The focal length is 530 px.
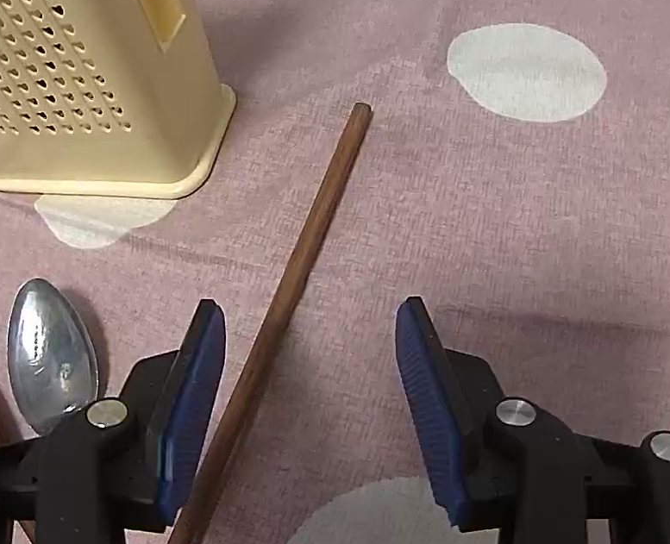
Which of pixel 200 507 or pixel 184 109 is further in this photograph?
pixel 184 109

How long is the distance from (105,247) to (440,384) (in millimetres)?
148

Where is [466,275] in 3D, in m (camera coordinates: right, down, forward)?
(0.041, 0.002, 0.163)

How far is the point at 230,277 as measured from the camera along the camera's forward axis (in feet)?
0.57

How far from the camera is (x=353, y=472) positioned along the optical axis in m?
0.14

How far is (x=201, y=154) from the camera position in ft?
0.66

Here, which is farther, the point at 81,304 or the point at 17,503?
the point at 81,304

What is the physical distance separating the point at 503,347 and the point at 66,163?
0.18 metres

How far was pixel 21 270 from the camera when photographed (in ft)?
0.62

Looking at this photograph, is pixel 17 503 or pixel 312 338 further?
pixel 312 338

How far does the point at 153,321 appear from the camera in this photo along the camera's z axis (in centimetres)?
17.1

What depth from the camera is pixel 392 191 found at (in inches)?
7.22

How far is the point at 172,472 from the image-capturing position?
0.07 m

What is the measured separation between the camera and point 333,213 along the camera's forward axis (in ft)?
0.60

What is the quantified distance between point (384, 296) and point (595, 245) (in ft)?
0.23

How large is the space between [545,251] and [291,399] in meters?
0.09

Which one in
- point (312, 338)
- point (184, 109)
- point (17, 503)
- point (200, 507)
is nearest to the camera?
point (17, 503)

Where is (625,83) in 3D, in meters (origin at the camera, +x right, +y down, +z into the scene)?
(0.126, -0.075, 0.192)

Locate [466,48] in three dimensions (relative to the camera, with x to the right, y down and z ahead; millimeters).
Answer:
(60, -98, 217)

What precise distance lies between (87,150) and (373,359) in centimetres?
13.0

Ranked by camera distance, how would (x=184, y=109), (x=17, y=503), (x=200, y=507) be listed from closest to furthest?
(x=17, y=503) → (x=200, y=507) → (x=184, y=109)

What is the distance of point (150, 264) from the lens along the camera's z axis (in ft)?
0.60

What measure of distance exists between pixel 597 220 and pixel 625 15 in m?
0.13
